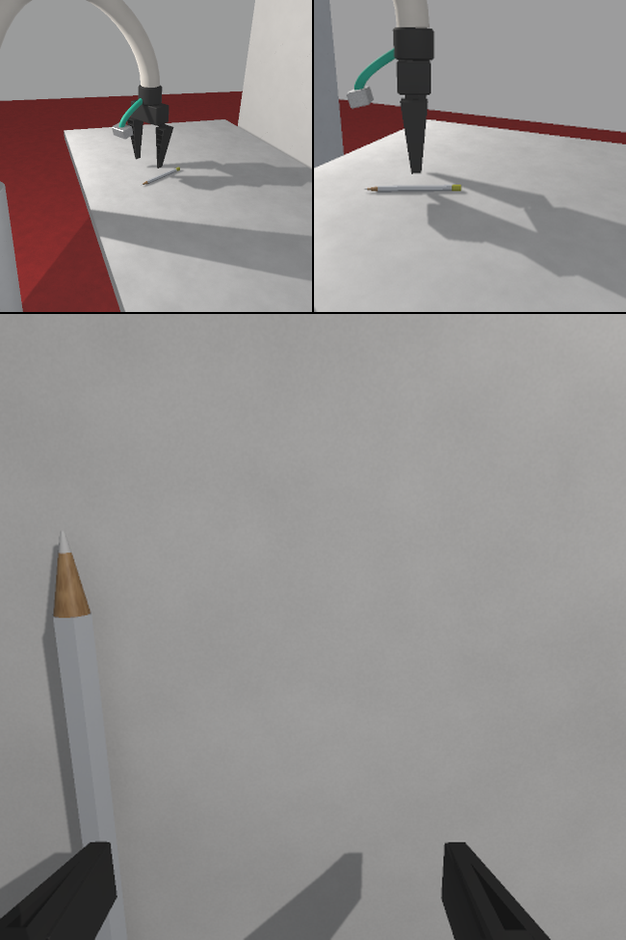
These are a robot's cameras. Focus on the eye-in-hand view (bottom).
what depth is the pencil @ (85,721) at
11.7cm.
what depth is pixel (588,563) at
11.5cm.
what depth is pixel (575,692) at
12.3cm.
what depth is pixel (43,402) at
10.8cm.
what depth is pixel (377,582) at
11.7cm.
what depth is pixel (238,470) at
11.1cm.
